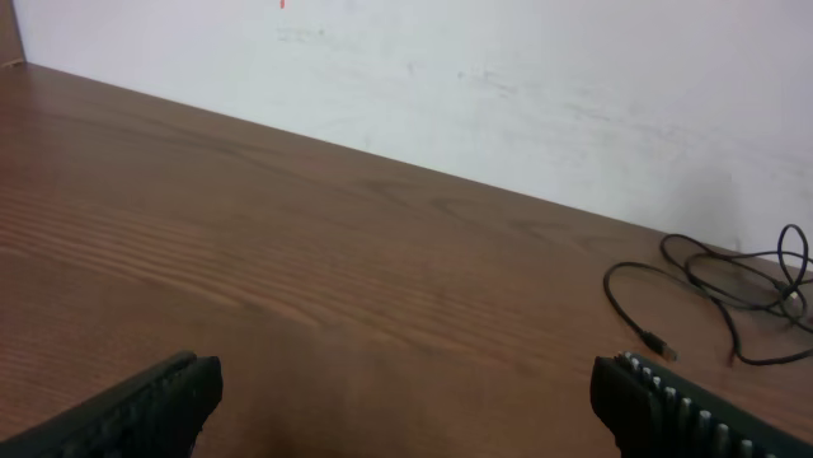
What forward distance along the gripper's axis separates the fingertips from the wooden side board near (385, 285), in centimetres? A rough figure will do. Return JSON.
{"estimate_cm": 25}
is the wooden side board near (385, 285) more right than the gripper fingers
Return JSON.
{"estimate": false}
